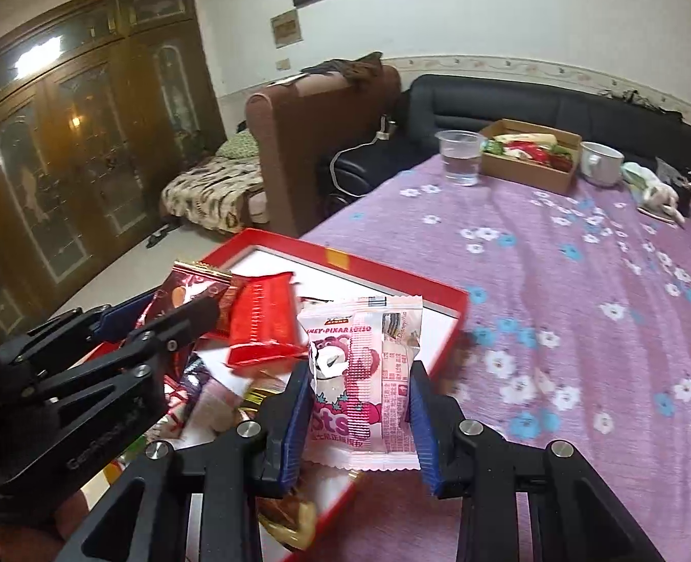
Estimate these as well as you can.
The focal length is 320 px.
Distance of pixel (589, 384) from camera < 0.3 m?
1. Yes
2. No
1
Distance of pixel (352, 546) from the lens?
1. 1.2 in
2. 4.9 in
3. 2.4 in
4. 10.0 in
2
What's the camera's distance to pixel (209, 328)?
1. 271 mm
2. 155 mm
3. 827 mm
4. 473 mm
2
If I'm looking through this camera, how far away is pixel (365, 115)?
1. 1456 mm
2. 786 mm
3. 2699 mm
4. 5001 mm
1
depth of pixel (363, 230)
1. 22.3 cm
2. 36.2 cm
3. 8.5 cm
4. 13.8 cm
2
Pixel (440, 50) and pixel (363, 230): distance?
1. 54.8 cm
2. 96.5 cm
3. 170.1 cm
3
